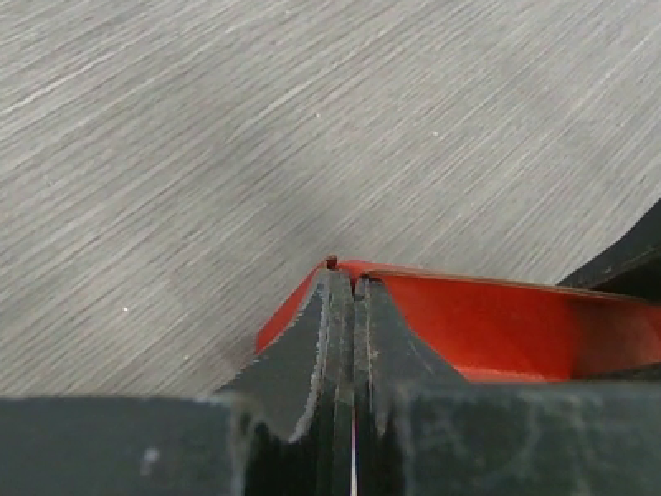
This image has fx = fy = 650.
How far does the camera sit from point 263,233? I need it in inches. 9.6 inches.
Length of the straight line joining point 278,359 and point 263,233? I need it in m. 0.151 meters.
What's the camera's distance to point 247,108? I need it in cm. 25.6 centimeters.
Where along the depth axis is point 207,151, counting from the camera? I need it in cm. 24.6 centimeters.
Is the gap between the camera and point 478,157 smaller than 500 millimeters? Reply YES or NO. YES.
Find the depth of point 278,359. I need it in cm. 9.6 centimeters.
